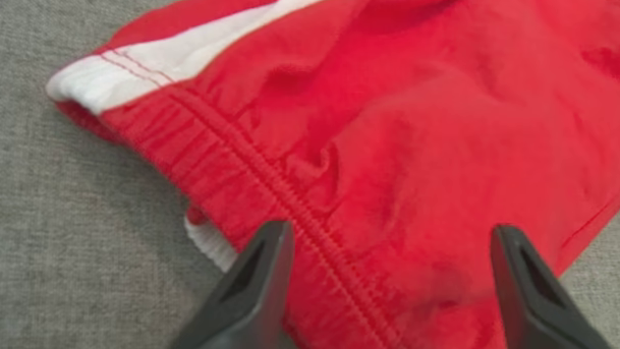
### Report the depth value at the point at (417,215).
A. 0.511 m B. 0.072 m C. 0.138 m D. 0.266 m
C.

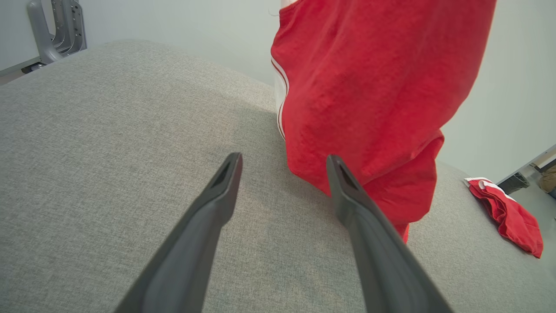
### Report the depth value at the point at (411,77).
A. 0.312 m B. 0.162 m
B.

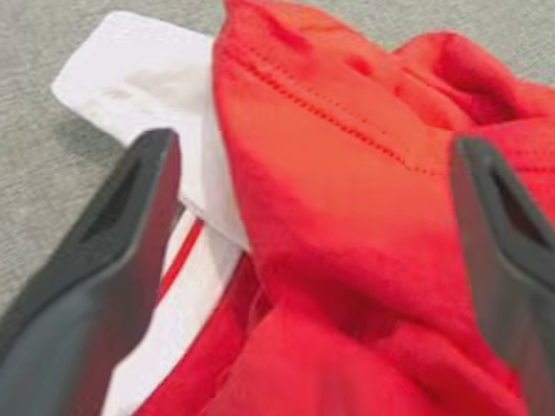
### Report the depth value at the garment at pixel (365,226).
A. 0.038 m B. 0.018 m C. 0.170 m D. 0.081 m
C.

